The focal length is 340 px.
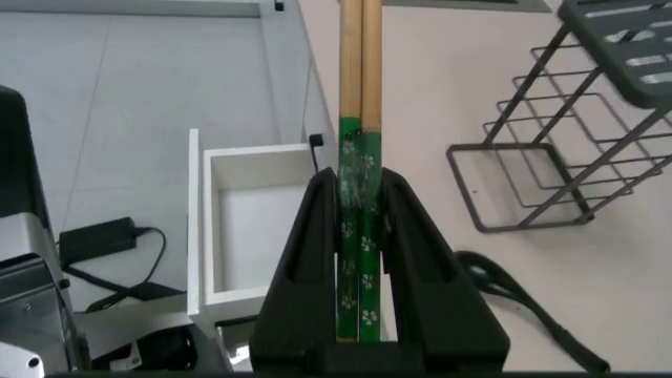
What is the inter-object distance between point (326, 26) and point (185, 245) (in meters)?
0.851

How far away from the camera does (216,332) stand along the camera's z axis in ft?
2.327

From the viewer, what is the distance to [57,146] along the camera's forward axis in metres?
1.275

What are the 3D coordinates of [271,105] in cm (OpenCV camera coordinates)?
(-25.1, -34.6, 139.7)

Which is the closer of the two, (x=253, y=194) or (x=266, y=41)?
(x=253, y=194)

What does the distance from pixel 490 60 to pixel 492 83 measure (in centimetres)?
6.3

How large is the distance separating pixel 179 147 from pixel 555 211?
1237 mm

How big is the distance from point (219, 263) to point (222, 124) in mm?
787

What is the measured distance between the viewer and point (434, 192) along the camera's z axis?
0.402 metres

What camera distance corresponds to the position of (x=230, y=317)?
663mm

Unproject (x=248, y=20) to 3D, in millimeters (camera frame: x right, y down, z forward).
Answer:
(-414, -837, 1668)

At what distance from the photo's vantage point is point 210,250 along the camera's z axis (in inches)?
24.42

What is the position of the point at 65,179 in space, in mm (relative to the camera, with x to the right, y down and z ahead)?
(-954, -39, 1208)

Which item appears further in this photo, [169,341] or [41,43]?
[41,43]

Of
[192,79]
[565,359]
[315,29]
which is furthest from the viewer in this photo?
[192,79]

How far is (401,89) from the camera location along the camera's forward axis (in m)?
0.491

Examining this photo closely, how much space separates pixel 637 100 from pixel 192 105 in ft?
4.679

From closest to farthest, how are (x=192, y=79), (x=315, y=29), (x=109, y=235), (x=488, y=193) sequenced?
1. (x=488, y=193)
2. (x=315, y=29)
3. (x=109, y=235)
4. (x=192, y=79)

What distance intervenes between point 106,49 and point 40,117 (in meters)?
0.422

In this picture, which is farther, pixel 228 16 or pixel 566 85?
pixel 228 16

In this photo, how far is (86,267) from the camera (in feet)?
3.474

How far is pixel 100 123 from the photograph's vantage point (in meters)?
1.333

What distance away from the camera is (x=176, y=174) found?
1229 millimetres
